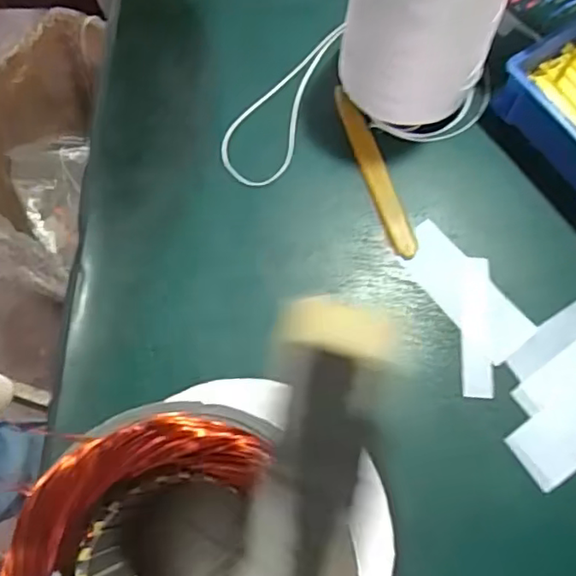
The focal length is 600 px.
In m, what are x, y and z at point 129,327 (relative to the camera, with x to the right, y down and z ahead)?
(-0.124, 0.031, 0.469)

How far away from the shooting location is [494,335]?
45.9cm

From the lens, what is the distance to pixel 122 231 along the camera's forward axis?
0.495 metres

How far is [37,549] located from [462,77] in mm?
418

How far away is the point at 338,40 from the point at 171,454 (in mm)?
420

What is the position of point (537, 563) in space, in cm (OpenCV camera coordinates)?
(17.0, 18.8, 41.5)

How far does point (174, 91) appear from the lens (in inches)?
20.53

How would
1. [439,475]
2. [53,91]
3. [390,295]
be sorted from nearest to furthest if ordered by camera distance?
[439,475] < [390,295] < [53,91]

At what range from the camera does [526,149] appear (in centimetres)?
50.9

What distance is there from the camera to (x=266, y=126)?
20.29 inches

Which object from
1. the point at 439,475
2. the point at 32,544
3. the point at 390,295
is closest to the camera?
the point at 32,544

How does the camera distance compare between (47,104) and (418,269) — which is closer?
(418,269)

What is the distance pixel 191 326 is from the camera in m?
0.470

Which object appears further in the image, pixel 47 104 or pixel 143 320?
pixel 47 104

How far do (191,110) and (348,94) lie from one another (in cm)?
13.6

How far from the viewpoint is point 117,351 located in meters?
0.465

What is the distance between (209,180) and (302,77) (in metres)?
0.127

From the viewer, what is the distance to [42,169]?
3.280 ft

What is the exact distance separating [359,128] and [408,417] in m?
0.245

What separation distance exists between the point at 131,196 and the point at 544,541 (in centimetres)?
40.8

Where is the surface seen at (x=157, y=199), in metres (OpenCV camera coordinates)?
(-0.110, -0.074, 0.502)

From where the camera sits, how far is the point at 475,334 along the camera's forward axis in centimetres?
46.3
